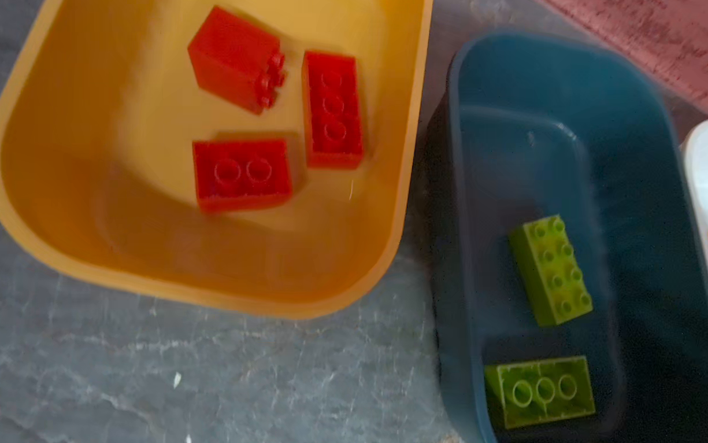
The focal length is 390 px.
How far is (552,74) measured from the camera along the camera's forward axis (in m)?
0.26

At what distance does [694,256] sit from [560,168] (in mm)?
103

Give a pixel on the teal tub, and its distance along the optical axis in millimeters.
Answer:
[629,141], 269 millimeters

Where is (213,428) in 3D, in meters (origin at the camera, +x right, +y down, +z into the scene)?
(-0.071, 0.099, 0.200)

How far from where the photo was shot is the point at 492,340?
24.3 cm

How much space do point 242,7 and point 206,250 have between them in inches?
6.04

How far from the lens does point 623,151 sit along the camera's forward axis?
273 millimetres

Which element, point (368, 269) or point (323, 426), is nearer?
point (368, 269)

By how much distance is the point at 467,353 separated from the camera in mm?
176

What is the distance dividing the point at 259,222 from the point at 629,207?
0.832 feet

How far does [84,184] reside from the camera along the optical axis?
205 millimetres

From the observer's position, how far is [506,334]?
0.25 m

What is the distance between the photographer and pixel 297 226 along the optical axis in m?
0.23

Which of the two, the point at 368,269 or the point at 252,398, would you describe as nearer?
the point at 368,269

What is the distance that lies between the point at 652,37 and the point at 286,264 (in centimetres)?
39.6

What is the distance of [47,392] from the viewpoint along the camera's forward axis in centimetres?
19.0

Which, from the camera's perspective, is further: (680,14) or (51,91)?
(680,14)

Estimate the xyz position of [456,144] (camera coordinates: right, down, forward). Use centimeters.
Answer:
(5.4, -3.7, 20.2)
